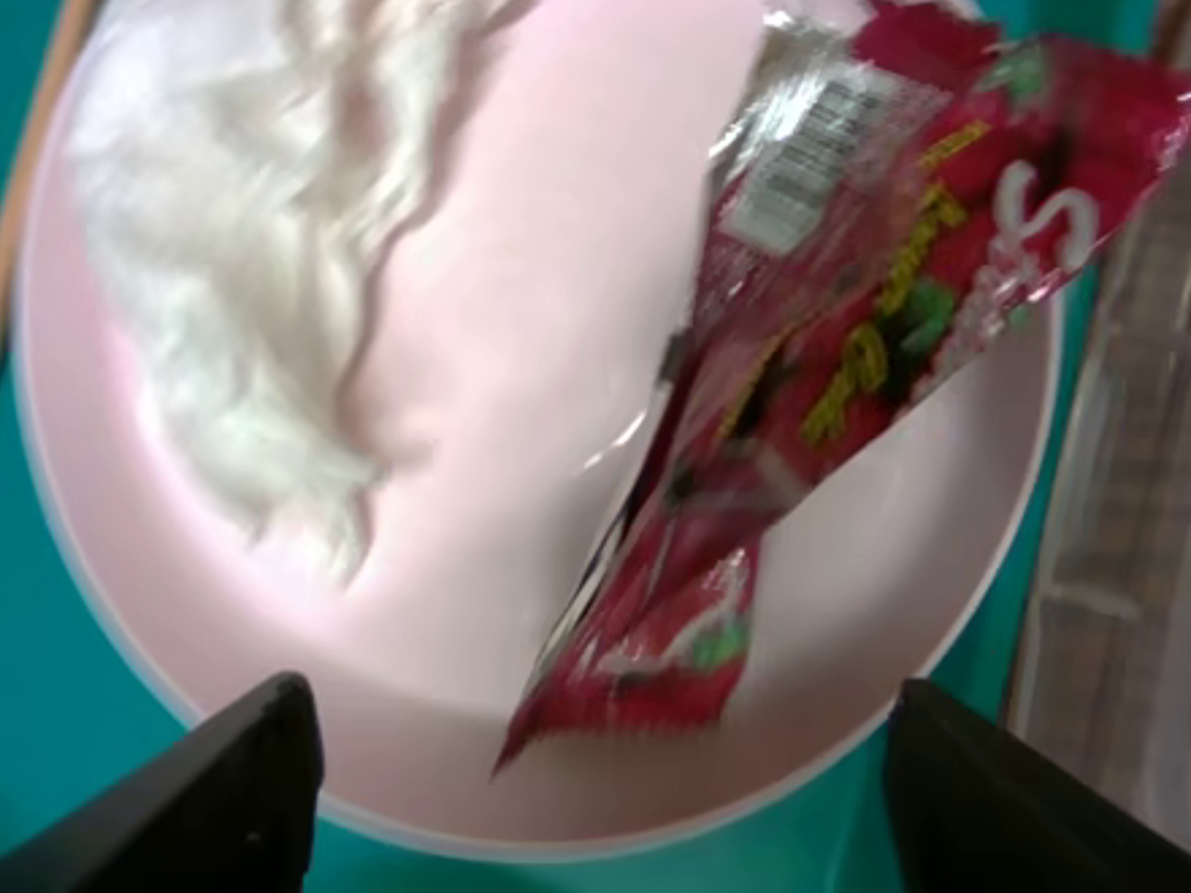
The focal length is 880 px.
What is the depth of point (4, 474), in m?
0.20
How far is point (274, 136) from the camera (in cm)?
16.9
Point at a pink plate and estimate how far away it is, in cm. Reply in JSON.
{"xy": [537, 280], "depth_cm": 16.6}
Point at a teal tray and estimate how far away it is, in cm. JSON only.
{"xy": [39, 721], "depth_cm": 20.0}
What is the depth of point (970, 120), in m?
0.11
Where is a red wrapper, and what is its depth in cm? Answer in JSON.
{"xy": [970, 158], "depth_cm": 11.3}
